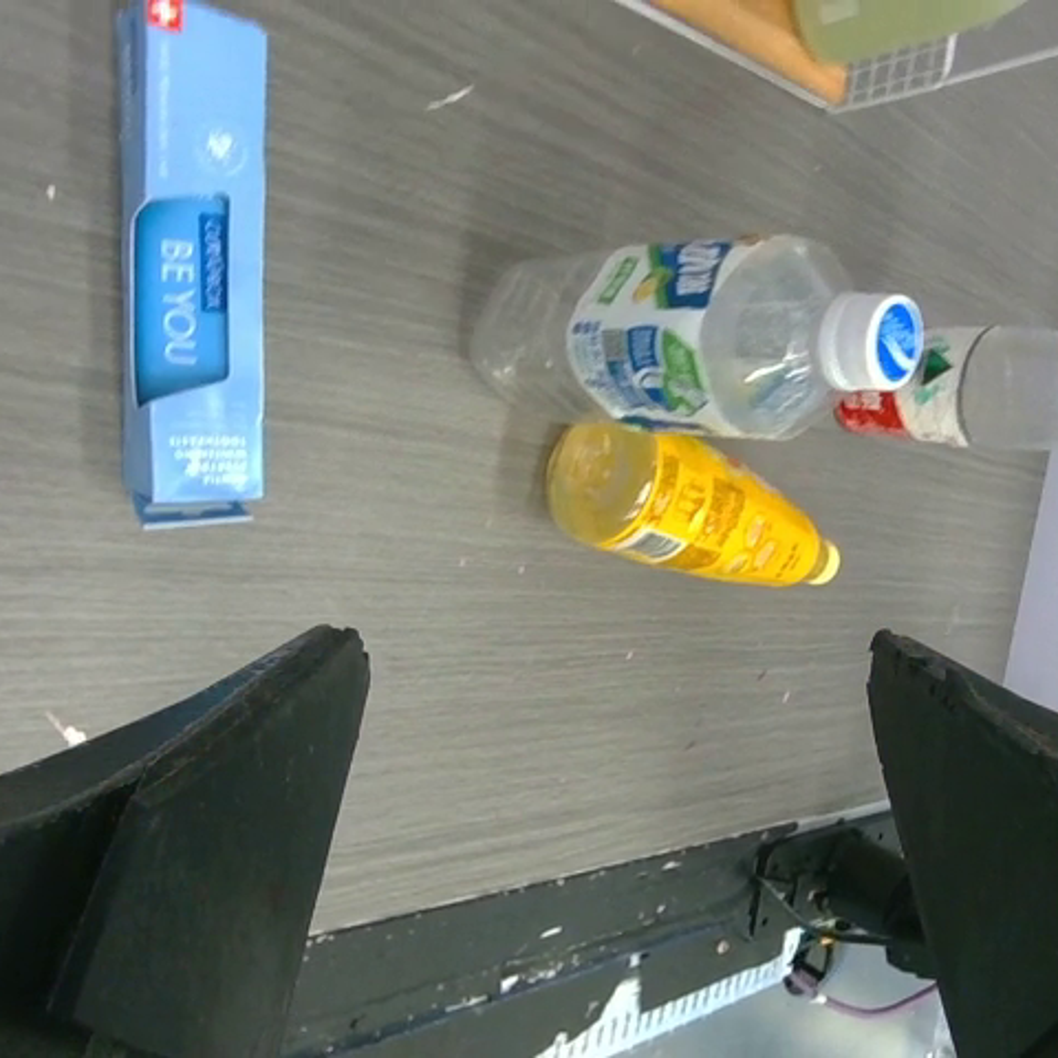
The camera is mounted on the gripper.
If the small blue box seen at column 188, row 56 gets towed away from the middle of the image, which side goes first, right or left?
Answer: left
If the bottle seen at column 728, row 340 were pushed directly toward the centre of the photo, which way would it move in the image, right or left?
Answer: left
